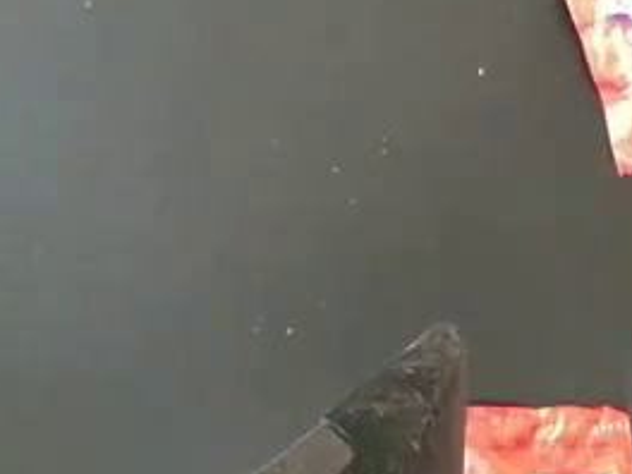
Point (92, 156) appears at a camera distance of 276 mm.
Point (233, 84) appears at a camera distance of 274 mm.
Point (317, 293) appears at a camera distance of 269 mm.
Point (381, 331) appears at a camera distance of 267 mm.
